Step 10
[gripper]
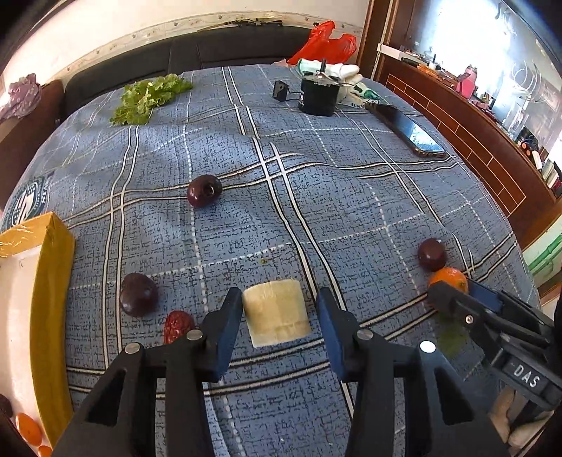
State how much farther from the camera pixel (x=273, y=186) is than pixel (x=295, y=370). 7.6 cm
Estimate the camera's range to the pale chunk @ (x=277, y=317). 9.7 cm
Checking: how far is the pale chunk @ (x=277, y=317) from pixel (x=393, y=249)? 11.9 cm
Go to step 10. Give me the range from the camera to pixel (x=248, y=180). 18.8 cm
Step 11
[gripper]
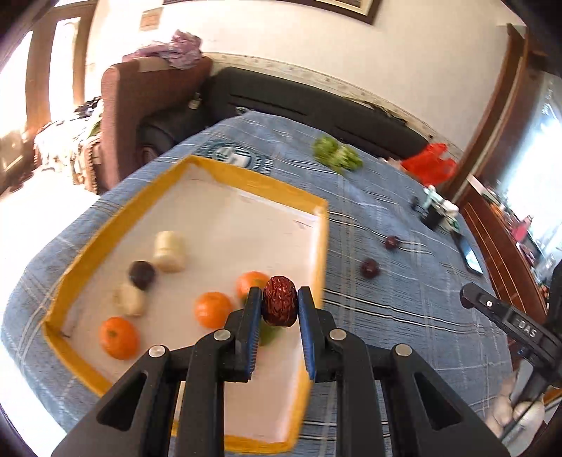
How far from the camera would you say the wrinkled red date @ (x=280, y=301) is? 10.5 cm
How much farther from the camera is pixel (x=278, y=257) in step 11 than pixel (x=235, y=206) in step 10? 9.6 cm
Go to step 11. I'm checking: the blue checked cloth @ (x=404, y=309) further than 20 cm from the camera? Yep
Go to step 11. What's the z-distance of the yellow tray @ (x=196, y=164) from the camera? 30.9 cm
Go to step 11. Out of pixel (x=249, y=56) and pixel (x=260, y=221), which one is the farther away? Pixel (x=249, y=56)
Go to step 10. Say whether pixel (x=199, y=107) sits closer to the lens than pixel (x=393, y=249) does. Nope
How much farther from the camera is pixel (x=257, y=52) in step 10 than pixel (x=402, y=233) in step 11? 55.2 cm
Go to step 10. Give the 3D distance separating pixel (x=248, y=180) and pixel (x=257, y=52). 126.4 cm
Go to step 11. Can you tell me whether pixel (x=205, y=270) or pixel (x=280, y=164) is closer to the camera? Pixel (x=205, y=270)
